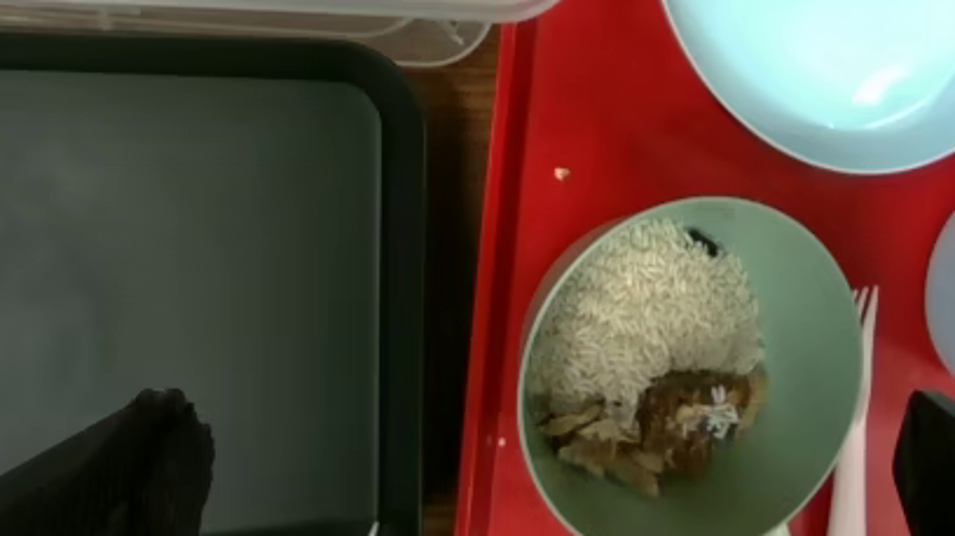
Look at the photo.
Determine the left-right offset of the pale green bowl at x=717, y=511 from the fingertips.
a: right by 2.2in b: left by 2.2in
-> a
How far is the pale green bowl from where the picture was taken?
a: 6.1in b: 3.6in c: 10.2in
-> c
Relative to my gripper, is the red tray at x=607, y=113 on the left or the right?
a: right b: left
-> a
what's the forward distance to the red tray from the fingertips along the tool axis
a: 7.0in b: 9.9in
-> a
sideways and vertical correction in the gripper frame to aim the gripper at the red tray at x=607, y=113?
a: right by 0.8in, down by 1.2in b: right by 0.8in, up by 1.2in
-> a
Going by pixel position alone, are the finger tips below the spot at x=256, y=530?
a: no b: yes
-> a
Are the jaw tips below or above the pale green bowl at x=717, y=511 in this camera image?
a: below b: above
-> b
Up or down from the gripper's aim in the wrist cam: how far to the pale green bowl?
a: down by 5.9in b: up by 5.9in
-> a
